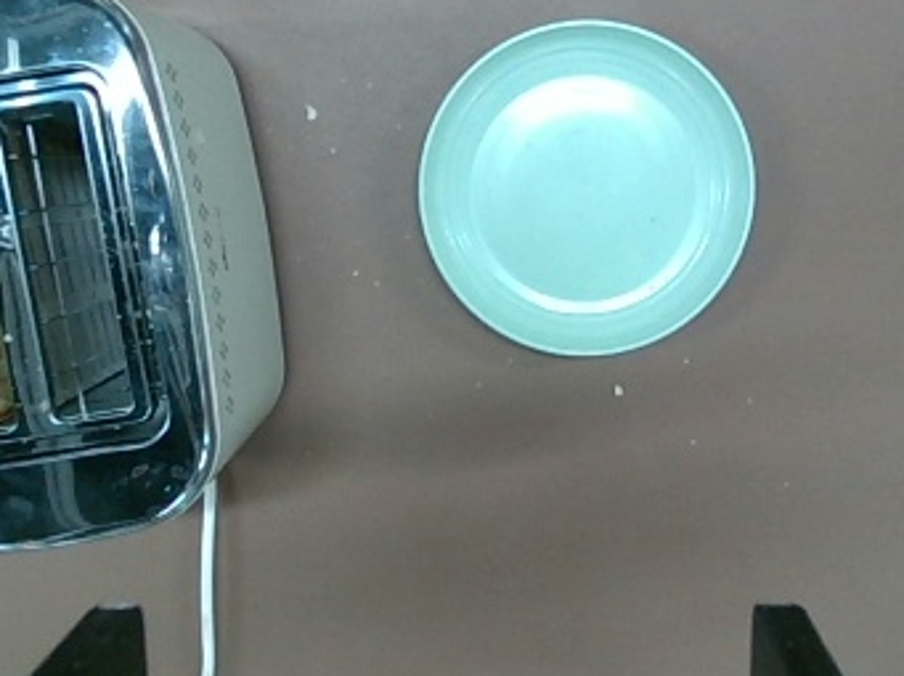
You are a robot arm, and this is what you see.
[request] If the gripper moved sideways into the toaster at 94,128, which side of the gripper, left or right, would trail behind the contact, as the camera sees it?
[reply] right
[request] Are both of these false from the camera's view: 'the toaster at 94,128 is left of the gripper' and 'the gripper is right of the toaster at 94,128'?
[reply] no
